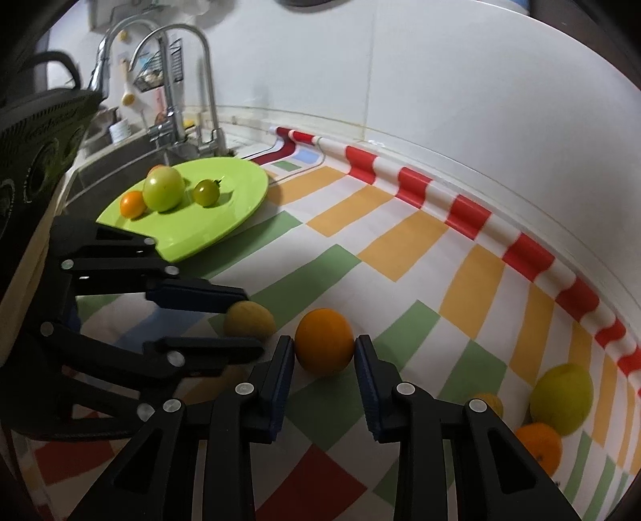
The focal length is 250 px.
[INFO] farther from viewpoint the yellow-green fruit at x=245, y=319 vs the large green apple at x=163, y=188: the large green apple
[INFO] the orange at x=323, y=339 breadth: 0.028 m
[INFO] measured distance the yellow-green fruit at x=245, y=319 to the orange at x=323, y=339: 0.045 m
